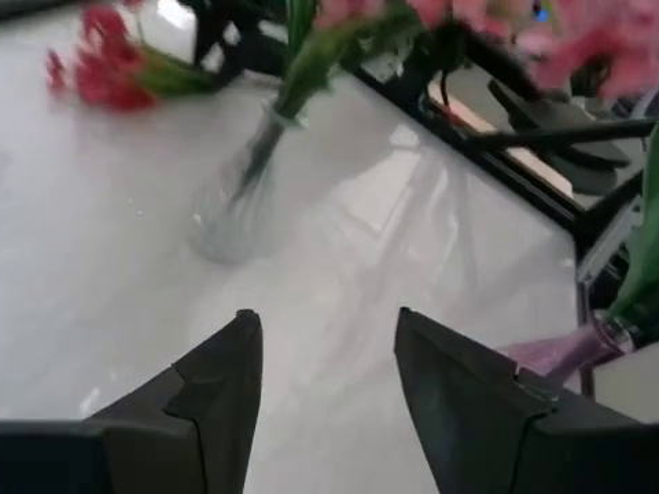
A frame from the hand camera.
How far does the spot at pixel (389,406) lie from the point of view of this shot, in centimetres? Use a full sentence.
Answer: In camera coordinates, the spot at pixel (389,406) has a depth of 38.4 cm.
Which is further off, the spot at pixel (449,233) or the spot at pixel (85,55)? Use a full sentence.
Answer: Between the spot at pixel (449,233) and the spot at pixel (85,55), the object deeper in the scene is the spot at pixel (449,233).
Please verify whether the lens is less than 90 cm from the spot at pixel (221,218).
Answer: Yes.
